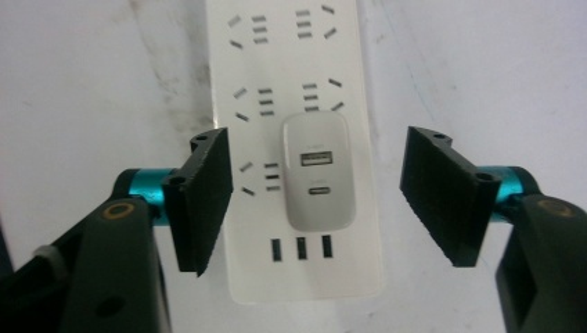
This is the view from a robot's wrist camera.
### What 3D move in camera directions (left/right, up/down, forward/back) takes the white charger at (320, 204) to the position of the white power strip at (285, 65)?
19 millimeters left / 77 millimeters up / 4 millimeters forward.

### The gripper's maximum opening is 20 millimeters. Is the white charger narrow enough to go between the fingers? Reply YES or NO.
NO.

